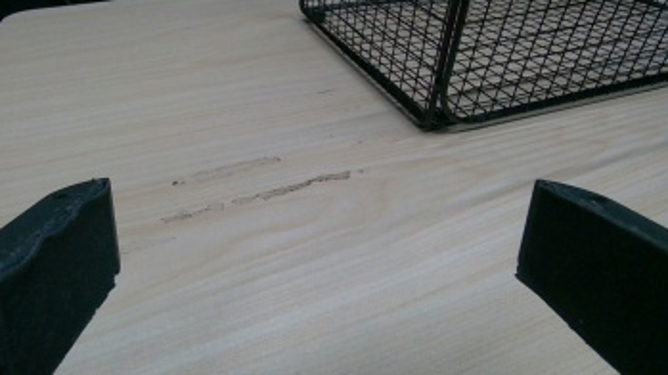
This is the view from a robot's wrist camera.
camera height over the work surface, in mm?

Approximately 138 millimetres.

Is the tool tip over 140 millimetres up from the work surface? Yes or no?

No.

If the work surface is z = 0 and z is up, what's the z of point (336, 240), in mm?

Approximately 0 millimetres.

